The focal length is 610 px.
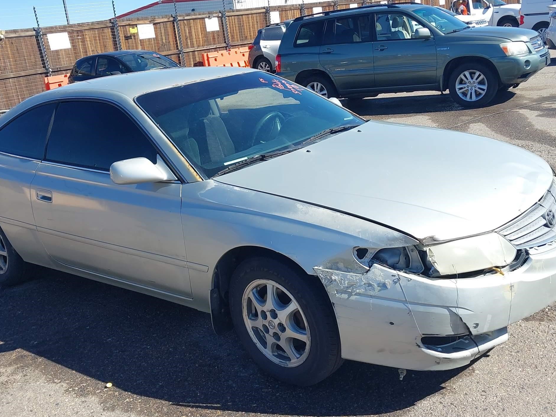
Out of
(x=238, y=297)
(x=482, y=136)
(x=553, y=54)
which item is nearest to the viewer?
(x=238, y=297)

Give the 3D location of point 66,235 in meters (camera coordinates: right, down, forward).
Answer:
(-1.48, 0.19, 4.30)

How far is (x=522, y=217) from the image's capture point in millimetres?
3116

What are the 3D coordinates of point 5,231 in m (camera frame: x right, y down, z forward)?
(-2.16, 0.18, 4.86)

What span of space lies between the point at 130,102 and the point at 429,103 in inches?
341

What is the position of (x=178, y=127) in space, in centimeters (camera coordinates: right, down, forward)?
(-63, -51, 389)

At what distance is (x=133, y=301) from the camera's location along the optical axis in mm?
4688

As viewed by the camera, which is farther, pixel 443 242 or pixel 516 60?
pixel 516 60

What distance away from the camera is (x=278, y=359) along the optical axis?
337 cm

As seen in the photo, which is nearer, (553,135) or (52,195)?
(52,195)

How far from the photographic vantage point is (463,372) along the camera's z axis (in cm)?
335

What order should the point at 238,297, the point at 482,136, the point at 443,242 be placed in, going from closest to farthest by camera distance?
the point at 443,242
the point at 238,297
the point at 482,136

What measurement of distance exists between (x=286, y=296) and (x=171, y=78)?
198 cm

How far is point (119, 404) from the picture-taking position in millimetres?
3384

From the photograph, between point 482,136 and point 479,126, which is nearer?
point 482,136

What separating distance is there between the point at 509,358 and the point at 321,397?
1059 millimetres

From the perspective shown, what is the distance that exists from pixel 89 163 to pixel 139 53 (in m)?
11.3

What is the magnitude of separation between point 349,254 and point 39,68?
19704mm

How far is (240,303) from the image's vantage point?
3.42m

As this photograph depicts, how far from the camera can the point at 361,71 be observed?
36.5 feet

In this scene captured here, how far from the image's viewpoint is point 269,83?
472cm

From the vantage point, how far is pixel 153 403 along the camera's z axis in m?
3.37

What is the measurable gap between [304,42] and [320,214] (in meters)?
9.19
